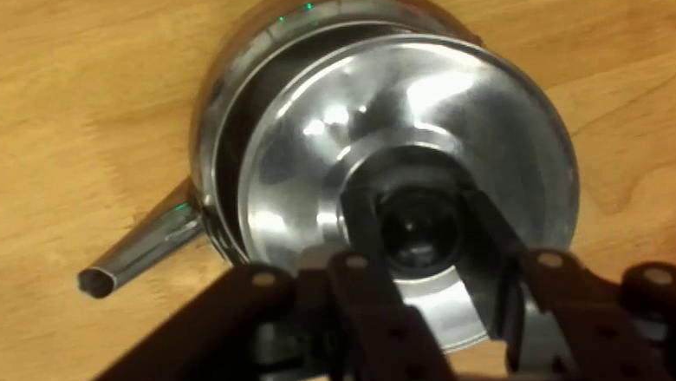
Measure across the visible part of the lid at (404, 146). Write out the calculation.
True size ≈ 9.0 cm
Endpoints: (244, 158), (568, 134)
Apparent size = √((568 - 244)² + (158 - 134)²) = 325 px
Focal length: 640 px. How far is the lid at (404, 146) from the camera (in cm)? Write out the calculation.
Distance = focal length · true size / apparent size = 640 · 9.0 / 325 = 17.7 cm
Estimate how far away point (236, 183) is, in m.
0.18
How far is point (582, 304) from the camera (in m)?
0.11
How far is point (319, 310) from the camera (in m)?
0.12
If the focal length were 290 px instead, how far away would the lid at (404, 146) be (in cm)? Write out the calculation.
Distance = focal length · true size / apparent size = 290 · 9.0 / 325 = 8.0 cm
